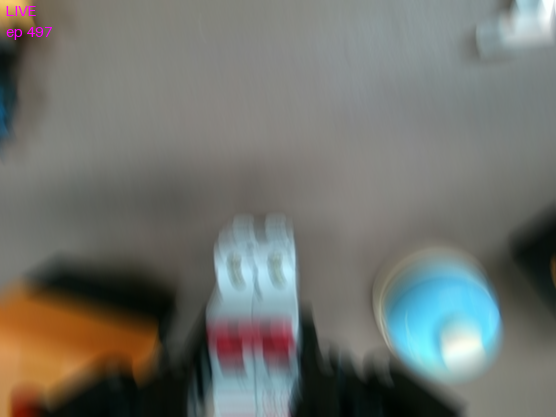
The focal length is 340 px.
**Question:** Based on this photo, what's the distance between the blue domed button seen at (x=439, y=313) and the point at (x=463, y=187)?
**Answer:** 2.7 in

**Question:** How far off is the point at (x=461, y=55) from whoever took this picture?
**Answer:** 6.5 in

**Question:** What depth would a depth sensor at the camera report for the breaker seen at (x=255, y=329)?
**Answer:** 5.0 in

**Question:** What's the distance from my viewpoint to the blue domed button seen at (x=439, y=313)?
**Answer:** 6.3 in

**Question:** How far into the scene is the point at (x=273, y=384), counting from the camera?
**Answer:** 5.2 in

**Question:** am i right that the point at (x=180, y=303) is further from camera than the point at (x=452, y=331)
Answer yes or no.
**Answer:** yes

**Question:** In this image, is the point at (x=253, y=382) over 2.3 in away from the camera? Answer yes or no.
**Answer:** yes

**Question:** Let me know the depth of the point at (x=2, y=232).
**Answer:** 7.6 in

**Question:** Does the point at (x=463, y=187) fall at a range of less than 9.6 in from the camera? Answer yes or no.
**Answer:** yes

